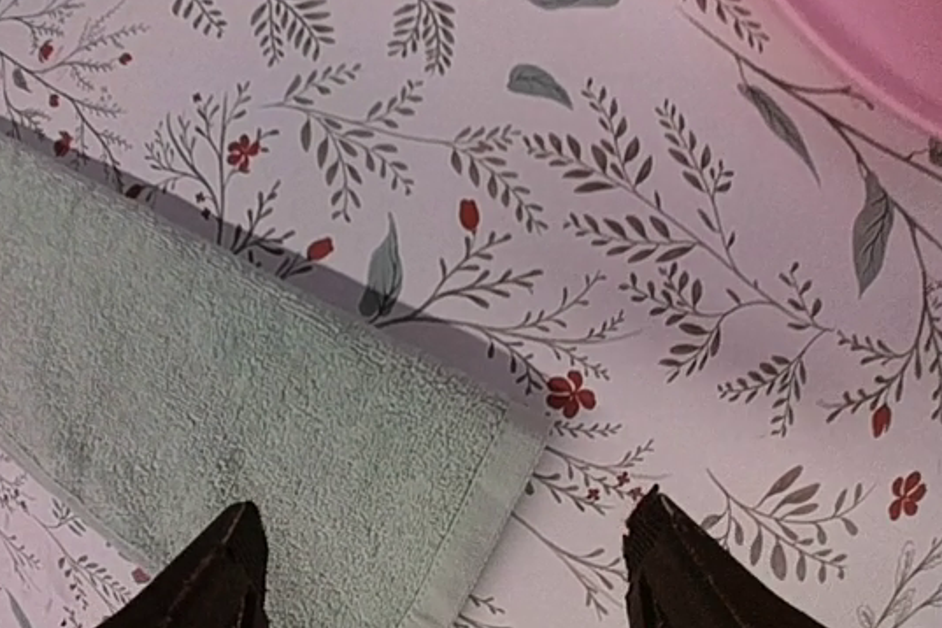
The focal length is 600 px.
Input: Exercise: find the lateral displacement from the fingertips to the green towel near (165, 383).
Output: 10.1 centimeters to the left.
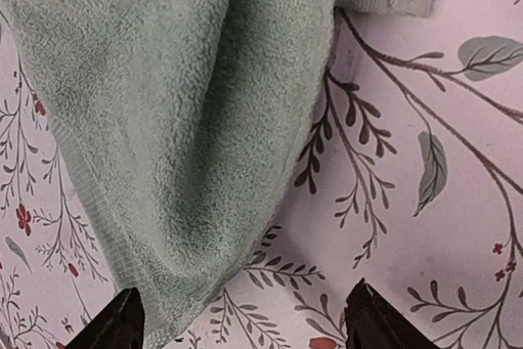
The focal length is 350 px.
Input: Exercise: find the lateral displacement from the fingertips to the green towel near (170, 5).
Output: 2.6 centimeters to the left.
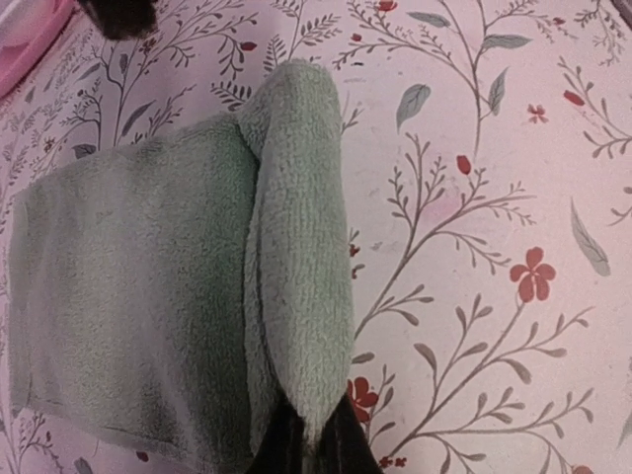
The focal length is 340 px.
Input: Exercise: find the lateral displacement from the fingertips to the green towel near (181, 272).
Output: 4.6 centimeters to the left.
